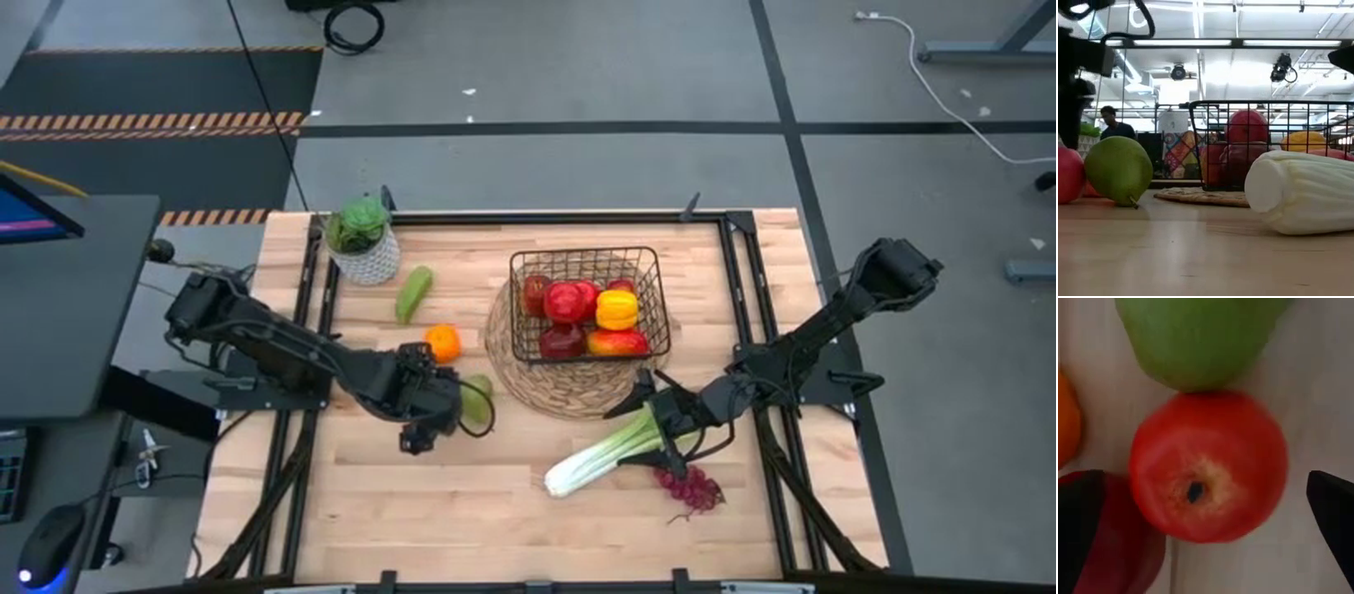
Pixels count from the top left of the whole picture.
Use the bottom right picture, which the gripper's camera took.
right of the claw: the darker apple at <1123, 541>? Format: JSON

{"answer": false}

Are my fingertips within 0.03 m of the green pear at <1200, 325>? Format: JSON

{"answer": false}

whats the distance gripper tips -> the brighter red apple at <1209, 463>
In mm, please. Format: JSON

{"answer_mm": 9}

